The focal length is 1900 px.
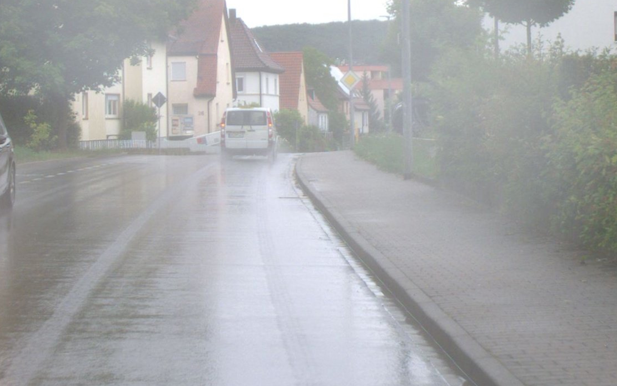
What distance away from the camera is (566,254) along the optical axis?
17608 millimetres

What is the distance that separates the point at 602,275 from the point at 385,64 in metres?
57.5

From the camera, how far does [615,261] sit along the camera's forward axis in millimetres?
16476

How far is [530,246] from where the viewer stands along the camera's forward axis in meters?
18.5

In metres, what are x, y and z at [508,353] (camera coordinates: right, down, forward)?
(1.14, 0.91, 10.99)

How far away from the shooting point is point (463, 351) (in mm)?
11705

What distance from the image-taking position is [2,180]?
25.6m

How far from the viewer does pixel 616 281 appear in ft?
49.1

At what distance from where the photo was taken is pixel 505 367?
10.6 metres

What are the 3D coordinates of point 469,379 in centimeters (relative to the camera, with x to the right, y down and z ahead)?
(90, 104, 1078)

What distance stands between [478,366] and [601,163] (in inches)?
257

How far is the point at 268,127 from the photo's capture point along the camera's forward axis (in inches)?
2534

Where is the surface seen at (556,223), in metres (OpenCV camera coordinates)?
(2.67, 0.32, 20.66)

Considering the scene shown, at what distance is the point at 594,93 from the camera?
19.0 meters
